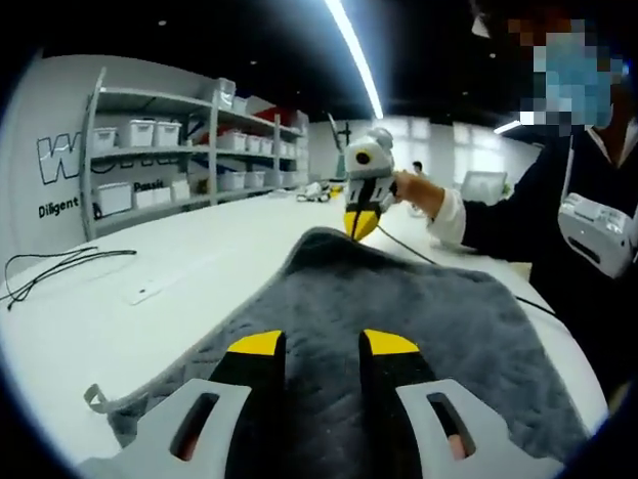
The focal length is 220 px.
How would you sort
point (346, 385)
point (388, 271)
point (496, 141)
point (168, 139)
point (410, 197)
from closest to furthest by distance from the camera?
point (346, 385) < point (388, 271) < point (410, 197) < point (168, 139) < point (496, 141)

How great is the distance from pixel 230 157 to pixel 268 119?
5.314ft

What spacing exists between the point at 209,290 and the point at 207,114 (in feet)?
9.61

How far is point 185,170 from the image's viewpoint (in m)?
2.45

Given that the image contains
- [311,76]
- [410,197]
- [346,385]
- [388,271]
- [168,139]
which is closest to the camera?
[346,385]

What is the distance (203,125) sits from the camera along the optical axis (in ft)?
8.19

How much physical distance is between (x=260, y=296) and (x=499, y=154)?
7.09 m

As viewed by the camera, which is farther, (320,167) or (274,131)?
(320,167)

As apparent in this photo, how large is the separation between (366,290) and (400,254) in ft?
0.60

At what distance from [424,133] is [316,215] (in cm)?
594.4

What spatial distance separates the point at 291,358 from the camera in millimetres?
145

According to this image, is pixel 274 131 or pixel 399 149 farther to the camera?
pixel 399 149

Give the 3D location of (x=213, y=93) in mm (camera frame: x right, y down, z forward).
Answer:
(-1269, -1742, 1945)

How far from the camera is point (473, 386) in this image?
0.328 ft

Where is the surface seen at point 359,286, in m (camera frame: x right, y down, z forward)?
(0.049, 0.055, 0.252)

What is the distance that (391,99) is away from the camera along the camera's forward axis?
4.18 m

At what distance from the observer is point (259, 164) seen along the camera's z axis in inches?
156.76

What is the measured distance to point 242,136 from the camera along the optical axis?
2688mm

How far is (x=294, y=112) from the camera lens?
467.9 centimetres

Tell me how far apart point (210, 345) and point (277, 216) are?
0.62 metres

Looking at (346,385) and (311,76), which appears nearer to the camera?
(346,385)

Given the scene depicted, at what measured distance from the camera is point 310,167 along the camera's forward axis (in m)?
5.76

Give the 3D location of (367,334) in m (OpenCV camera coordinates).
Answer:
(0.025, 0.050, 0.105)
